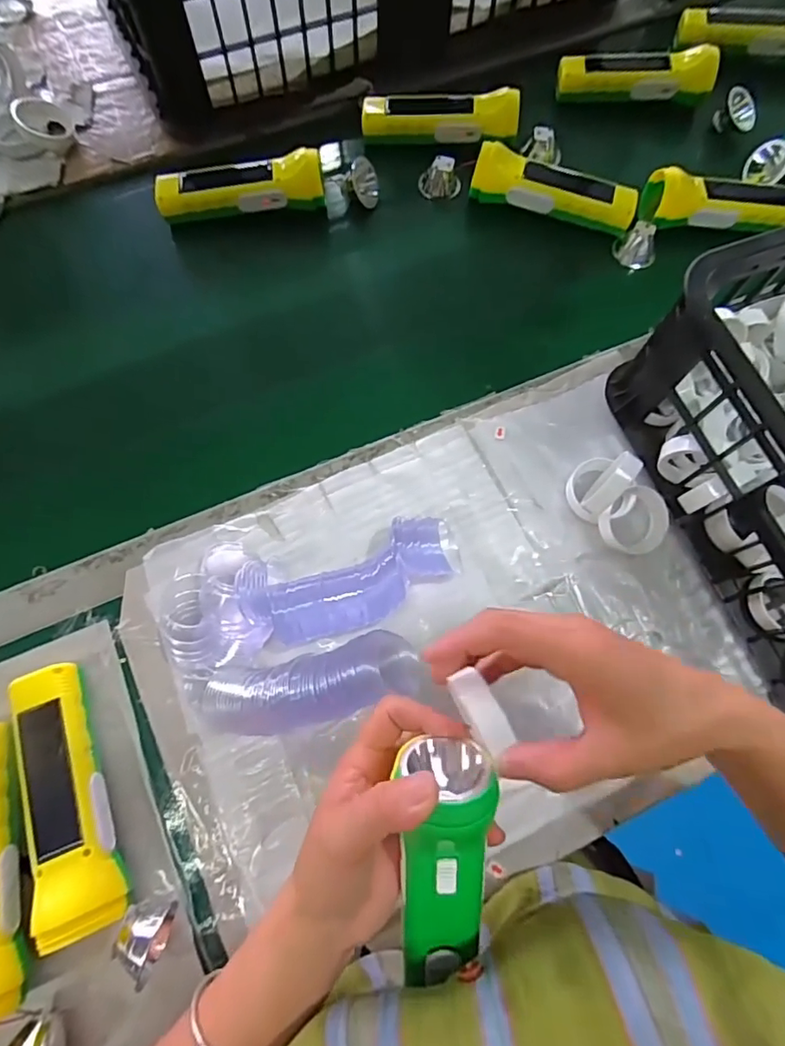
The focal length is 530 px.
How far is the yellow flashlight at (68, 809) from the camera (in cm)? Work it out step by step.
Edges: (57, 663), (81, 940)
Real size ≈ 18.3 cm
Size in the image = √((81 − 57)² + (940 − 663)²) = 278 px
Depth = focal length × real size / size in the image = 530 × 18.3 / 278 = 34.9 cm
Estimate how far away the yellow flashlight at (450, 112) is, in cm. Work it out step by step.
Edges: (361, 123), (520, 112)
Real size ≈ 16.7 cm
Size in the image = √((520 − 361)² + (123 − 112)²) = 159 px
Depth = focal length × real size / size in the image = 530 × 16.7 / 159 = 55.7 cm
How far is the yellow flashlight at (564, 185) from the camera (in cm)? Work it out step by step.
Edges: (474, 169), (636, 210)
Real size ≈ 16.5 cm
Size in the image = √((636 − 474)² + (210 − 169)²) = 167 px
Depth = focal length × real size / size in the image = 530 × 16.5 / 167 = 52.4 cm
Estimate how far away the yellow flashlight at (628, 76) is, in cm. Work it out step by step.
Edges: (555, 85), (718, 71)
Real size ≈ 17.8 cm
Size in the image = √((718 − 555)² + (85 − 71)²) = 164 px
Depth = focal length × real size / size in the image = 530 × 17.8 / 164 = 57.5 cm
